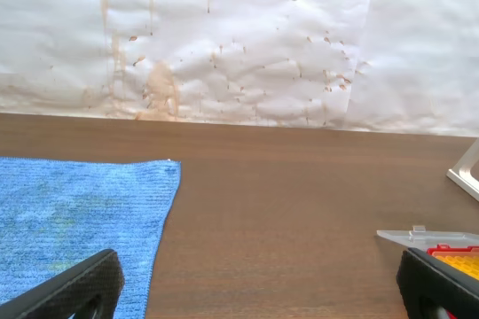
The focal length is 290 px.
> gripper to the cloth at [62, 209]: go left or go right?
left
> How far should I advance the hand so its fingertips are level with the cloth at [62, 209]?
approximately 198 millimetres
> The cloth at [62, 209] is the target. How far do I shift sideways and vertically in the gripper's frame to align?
246 millimetres left and 134 millimetres down
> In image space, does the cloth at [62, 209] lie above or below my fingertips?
above
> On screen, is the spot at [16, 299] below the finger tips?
yes
